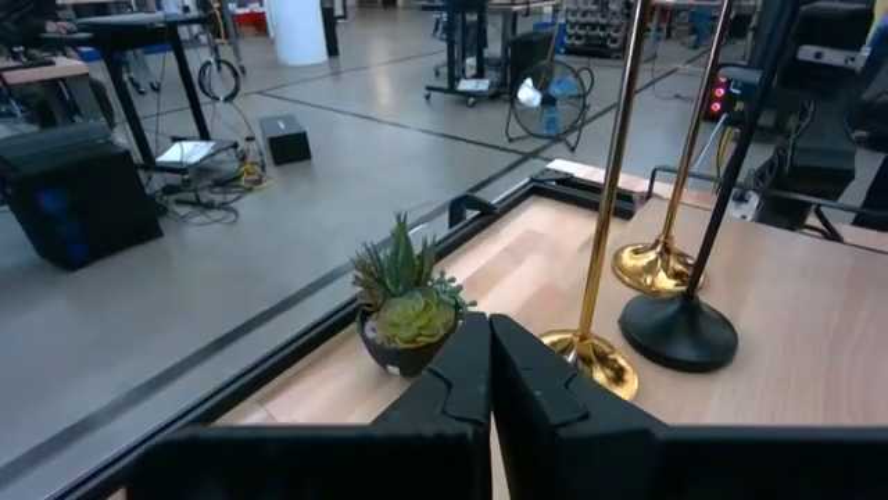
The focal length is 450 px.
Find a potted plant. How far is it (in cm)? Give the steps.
Location: (414, 307)
Opposite edges: (362, 338), (433, 267)
Size in the image = sqrt((433 - 362)^2 + (338 - 267)^2) = 100 px
Actual size ≈ 9.8 cm
Distance from the camera = focal length * actual size / size in the image = 450 * 9.8 / 100 = 44.1 cm
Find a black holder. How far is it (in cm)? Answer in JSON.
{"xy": [680, 332], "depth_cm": 26.7}
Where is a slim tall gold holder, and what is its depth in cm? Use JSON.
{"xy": [652, 265], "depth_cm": 33.3}
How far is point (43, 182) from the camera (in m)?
1.938
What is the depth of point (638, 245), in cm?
35.9
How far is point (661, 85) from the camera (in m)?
4.699
